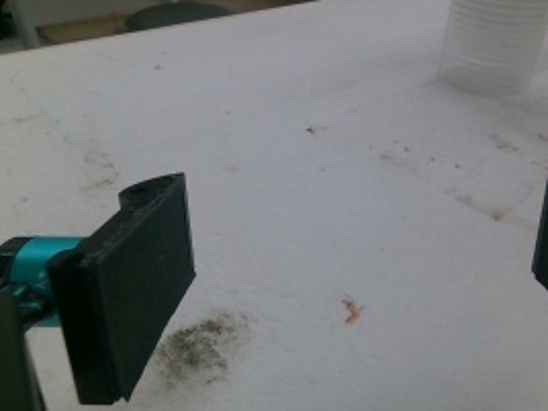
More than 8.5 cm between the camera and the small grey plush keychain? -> There isn't a small grey plush keychain in this view.
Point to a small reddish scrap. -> [352, 309]
